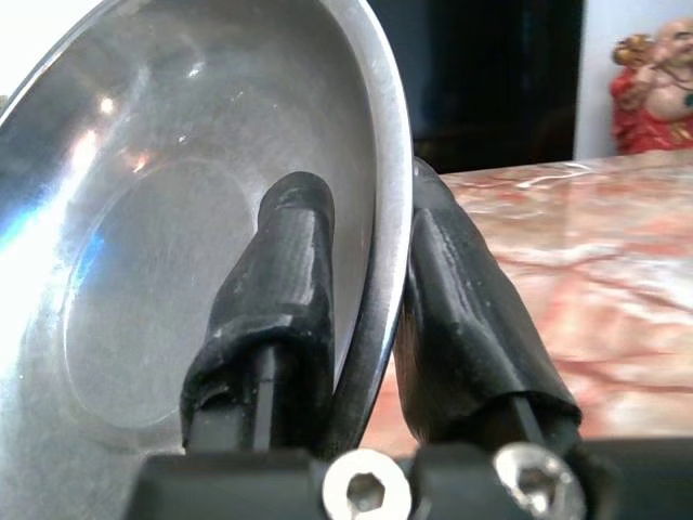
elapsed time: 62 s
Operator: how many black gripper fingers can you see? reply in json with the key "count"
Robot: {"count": 2}
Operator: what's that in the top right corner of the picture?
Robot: it's a red and gold figurine with a bare round belly.
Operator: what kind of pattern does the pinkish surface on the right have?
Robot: marbled, with white and reddish veins
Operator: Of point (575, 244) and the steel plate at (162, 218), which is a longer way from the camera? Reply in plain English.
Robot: That's point (575, 244).
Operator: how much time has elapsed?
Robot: 62 seconds
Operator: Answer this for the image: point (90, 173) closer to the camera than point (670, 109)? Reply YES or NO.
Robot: YES
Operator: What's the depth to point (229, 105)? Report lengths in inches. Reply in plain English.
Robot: Approximately 5.7 inches.
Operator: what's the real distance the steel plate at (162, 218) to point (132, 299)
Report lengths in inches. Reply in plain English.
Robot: Close to 1.1 inches.
